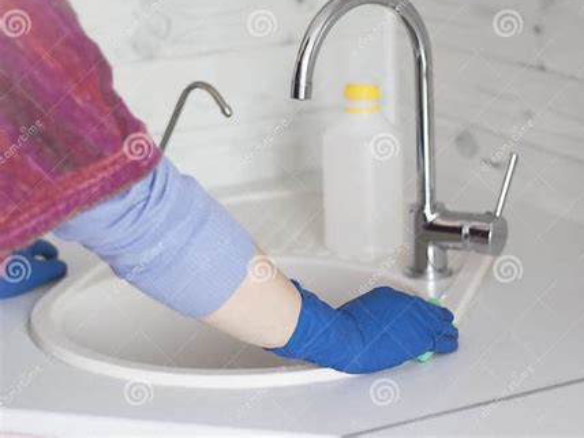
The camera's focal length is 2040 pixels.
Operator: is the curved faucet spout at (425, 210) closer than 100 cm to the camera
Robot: no
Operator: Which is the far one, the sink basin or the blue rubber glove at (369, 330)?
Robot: the sink basin
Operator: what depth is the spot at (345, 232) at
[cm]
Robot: 239 cm
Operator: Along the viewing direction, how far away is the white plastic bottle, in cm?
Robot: 238 cm
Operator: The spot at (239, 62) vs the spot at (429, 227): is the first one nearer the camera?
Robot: no
